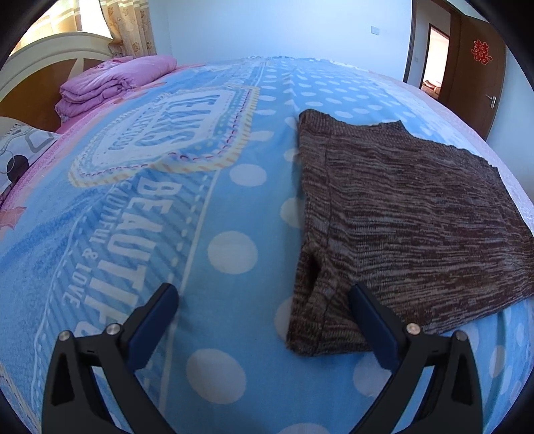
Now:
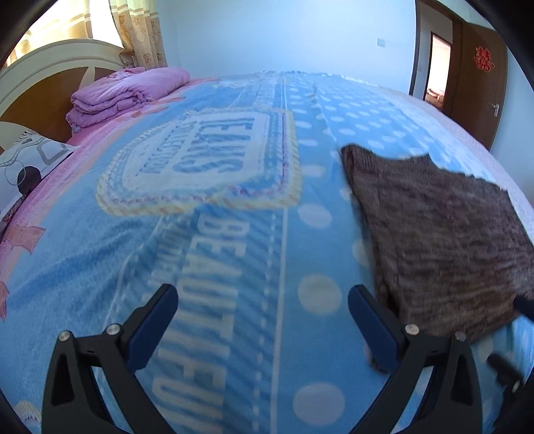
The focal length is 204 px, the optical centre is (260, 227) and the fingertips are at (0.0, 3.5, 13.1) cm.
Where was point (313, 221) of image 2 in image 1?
[244, 181]
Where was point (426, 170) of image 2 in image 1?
[395, 135]
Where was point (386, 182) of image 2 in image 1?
[338, 142]
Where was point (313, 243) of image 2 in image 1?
[237, 200]
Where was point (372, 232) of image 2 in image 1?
[303, 188]
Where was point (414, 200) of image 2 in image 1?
[372, 161]
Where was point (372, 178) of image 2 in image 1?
[322, 138]
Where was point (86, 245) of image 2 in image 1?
[53, 214]
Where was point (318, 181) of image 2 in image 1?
[262, 144]
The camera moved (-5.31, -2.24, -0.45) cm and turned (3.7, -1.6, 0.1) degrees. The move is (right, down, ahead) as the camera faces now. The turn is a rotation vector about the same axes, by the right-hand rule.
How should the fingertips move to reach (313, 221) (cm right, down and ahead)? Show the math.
Same point in image 1: (244, 181)
Lens distortion: small
Without the rotation = (244, 181) rotated by (-3.7, 1.6, -0.1) degrees = (250, 195)
Shift in x = 250 - 313 = -63 px
Pixels from centre = 250 - 260 = -10 px
Depth = (focal length · move right - pixels from centre · move ahead) / shift = (204 · (-5.31) - (-10) · (-0.45)) / (-63) = (-1083.24 - 4.5) / (-63) = -1087.74 / (-63) = 17.3 cm
Right of the camera = (x - centre x) · depth / focal length = (313 - 260) · 17.3 / 204 = 4.5 cm
Down from the camera = (y - centre y) · depth / focal length = (221 - 227) · 17.3 / 204 = -0.5 cm
Offset = (right, down, depth) - fingertips = (4.5, -0.5, 17.3) - (0.0, 3.5, 13.1) = (4.5, -4.0, 4.2) cm
Between the fingers? no
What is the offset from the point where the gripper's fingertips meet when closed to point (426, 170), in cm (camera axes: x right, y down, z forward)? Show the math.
Same point in image 1: (395, 135)
Lens distortion: too large to triangulate
Depth by eye ≈ 20.6 cm
Right of the camera ≈ 23.1 cm
Down from the camera ≈ -7.9 cm
Offset = (right, down, depth) - fingertips = (23.1, -7.9, 20.6) - (0.0, 3.5, 13.1) = (23.1, -11.4, 7.5) cm
Between the fingers? no
